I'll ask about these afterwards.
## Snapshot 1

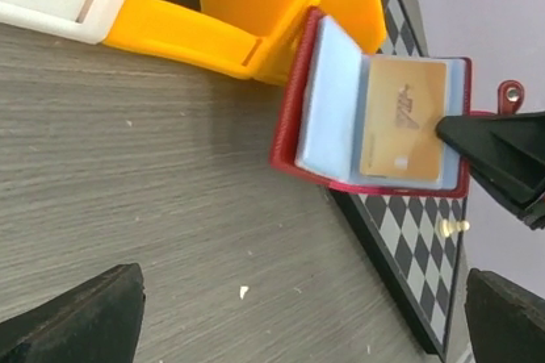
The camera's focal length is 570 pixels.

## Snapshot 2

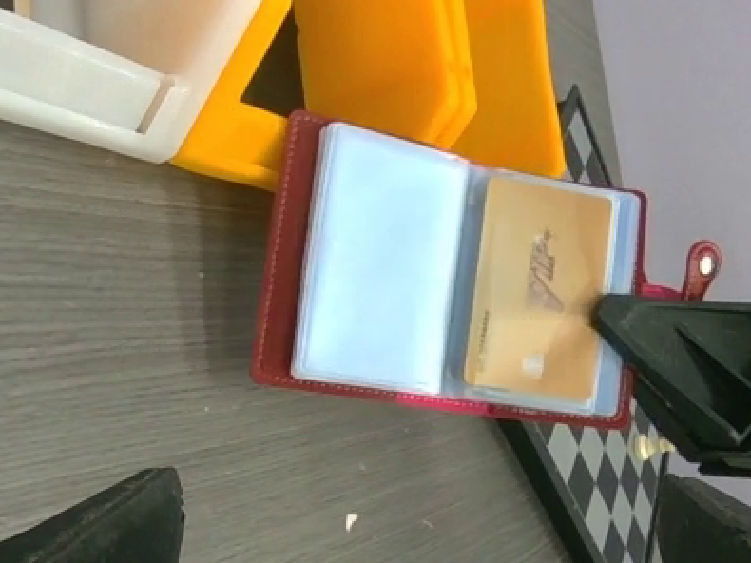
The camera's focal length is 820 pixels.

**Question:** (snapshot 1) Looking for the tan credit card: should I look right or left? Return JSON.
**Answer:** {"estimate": "right"}

